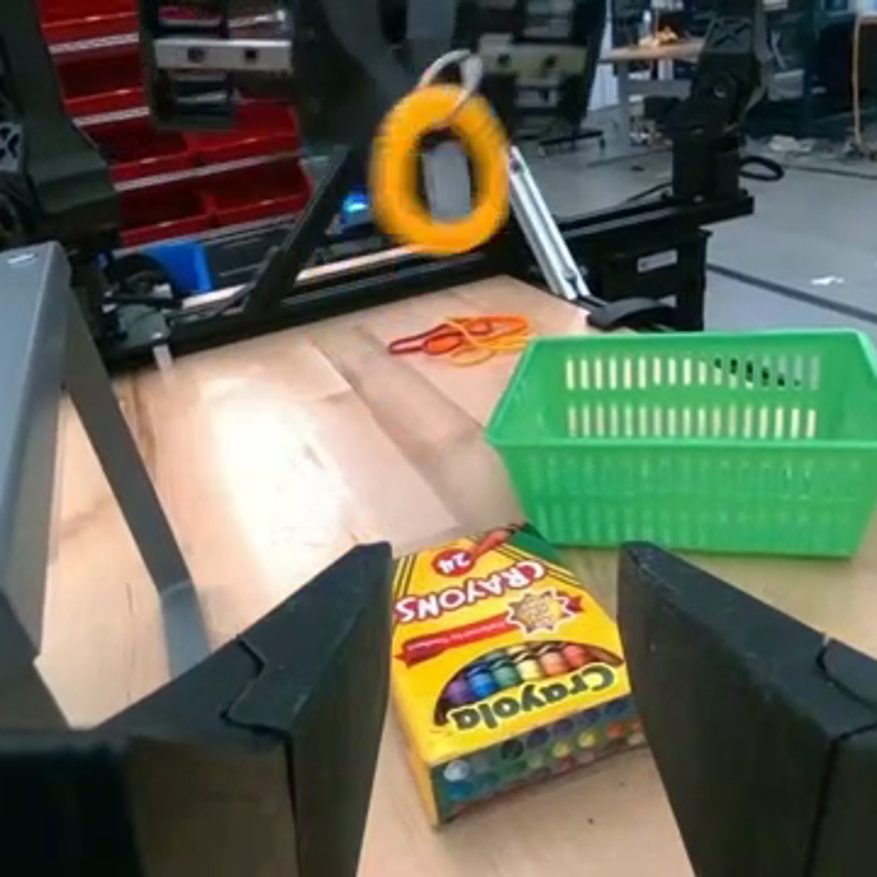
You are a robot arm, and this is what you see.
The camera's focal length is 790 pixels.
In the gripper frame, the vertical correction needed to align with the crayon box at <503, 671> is 3.6 inches down.
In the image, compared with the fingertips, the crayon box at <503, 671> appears lower.
